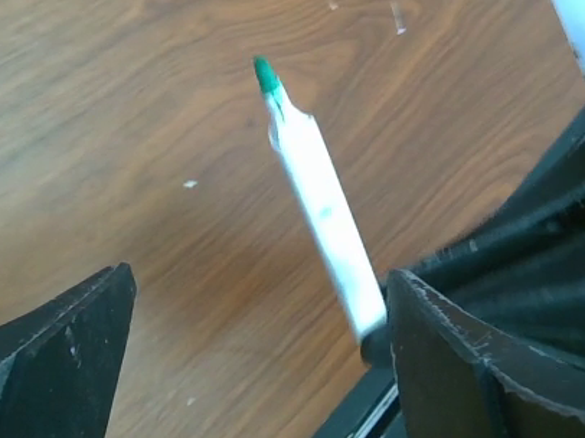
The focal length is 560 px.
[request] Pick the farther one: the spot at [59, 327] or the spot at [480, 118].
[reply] the spot at [480, 118]
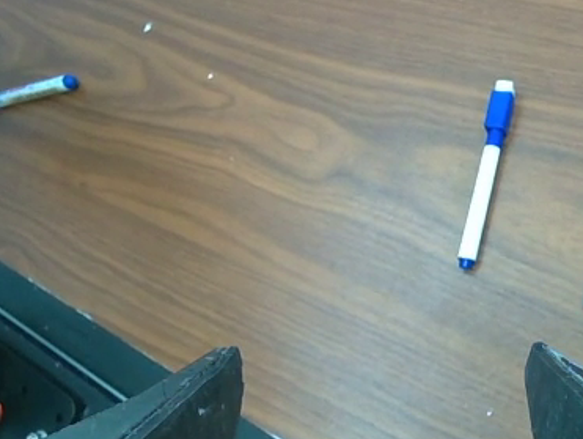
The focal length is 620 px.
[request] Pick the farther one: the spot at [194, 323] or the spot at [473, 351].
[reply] the spot at [194, 323]
